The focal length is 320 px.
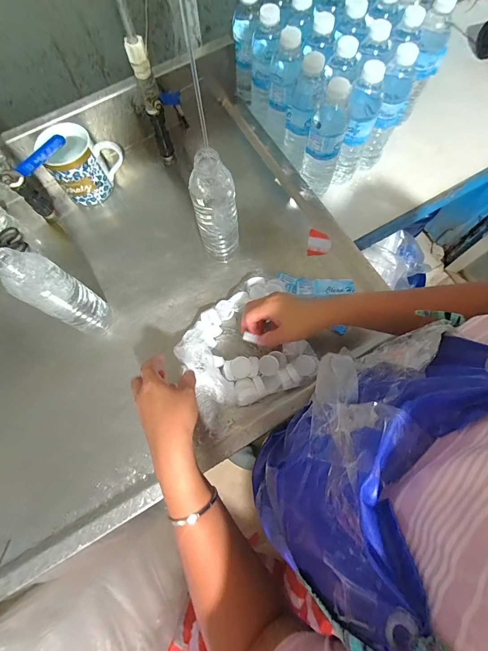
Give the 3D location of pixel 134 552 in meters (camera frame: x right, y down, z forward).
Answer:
(-0.239, 0.495, 0.691)

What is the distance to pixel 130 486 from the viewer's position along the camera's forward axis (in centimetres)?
46.0

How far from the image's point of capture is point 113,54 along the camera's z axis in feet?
1.85

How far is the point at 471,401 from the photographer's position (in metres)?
0.20

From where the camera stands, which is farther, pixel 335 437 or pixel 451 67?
pixel 451 67

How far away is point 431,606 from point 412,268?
0.96 meters

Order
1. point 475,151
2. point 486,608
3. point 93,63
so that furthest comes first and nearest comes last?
point 475,151
point 93,63
point 486,608

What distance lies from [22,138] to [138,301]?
321mm

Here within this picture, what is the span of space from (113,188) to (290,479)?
59.0cm

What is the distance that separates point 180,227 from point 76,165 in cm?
18.8

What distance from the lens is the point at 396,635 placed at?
0.15 metres

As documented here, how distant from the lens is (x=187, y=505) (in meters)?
0.31

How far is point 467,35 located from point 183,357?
98.4 cm

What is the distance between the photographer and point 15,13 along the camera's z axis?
48.7 cm

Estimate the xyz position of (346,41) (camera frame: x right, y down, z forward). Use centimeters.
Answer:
(14.9, -41.5, 46.4)

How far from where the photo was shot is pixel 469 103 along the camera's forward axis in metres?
0.69

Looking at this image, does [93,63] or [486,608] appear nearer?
[486,608]

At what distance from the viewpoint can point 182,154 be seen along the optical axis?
0.67 metres

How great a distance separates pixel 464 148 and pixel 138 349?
2.503 feet

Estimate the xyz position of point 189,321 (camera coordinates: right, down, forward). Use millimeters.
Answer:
(-90, -6, 528)

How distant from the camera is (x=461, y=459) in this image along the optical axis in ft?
0.60

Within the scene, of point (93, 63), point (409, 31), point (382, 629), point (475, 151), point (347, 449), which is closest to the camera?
point (382, 629)
